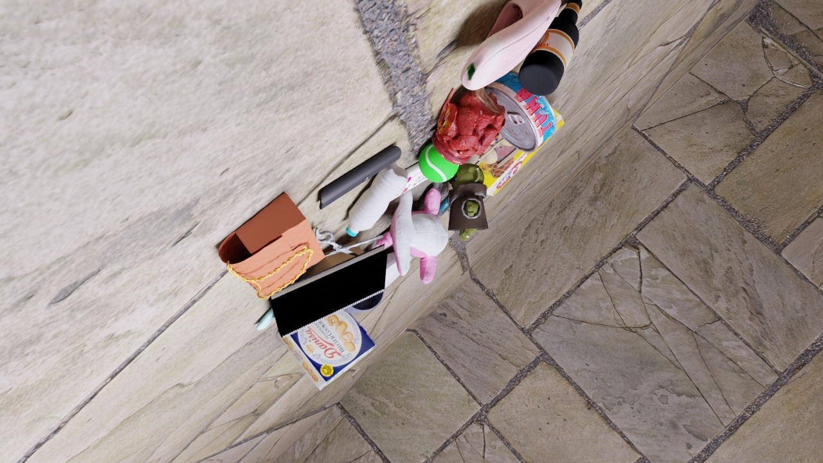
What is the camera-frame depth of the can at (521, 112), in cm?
93.0
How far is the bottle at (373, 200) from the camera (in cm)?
90.6
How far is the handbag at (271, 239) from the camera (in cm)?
77.3
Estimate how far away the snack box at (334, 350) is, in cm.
119.2
